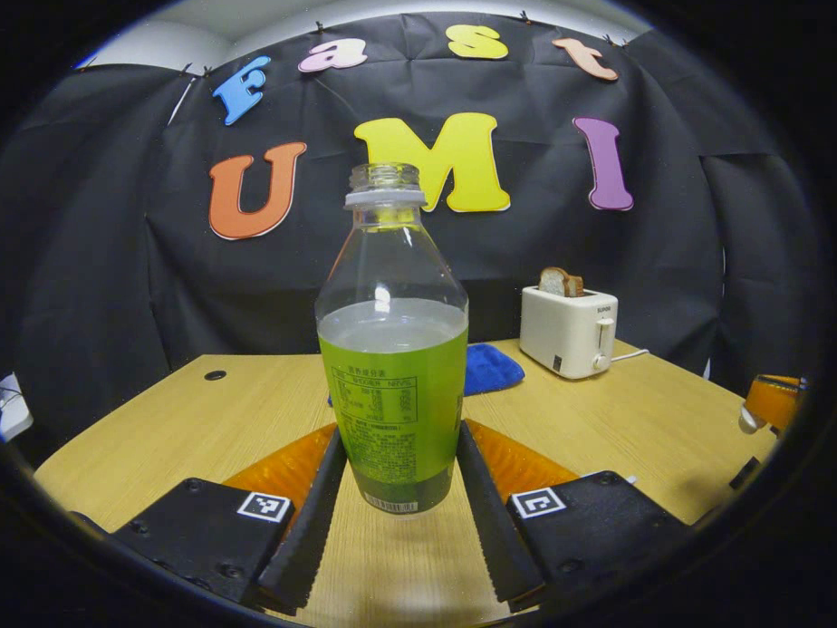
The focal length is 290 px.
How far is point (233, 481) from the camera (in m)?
0.08
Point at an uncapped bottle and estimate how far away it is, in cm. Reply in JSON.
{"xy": [393, 356], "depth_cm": 8.8}
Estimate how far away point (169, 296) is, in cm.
63.5
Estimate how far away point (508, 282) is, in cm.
61.2
